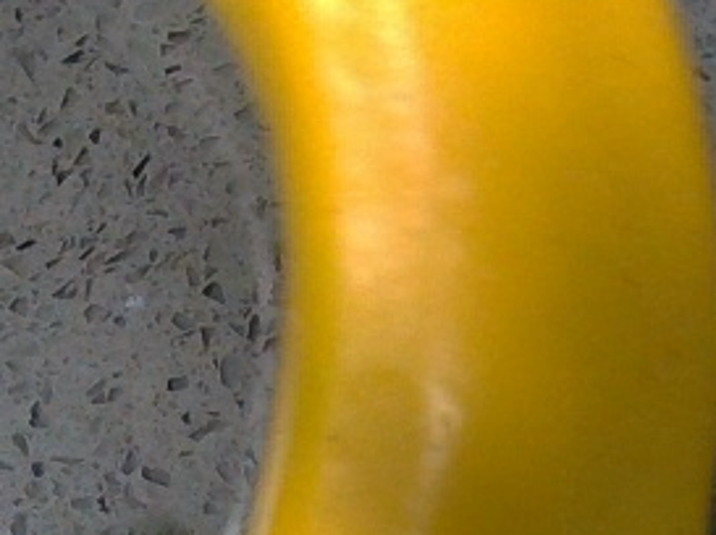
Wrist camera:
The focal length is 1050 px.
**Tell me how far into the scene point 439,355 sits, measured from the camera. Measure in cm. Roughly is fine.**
8 cm.

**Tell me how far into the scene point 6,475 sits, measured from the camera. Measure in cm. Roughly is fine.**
11 cm.

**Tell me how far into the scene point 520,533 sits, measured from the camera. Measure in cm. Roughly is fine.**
8 cm.

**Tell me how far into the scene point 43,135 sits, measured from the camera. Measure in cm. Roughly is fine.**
12 cm.

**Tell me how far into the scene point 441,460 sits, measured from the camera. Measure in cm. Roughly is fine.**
8 cm.

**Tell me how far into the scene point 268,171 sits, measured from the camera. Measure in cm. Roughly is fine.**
12 cm.

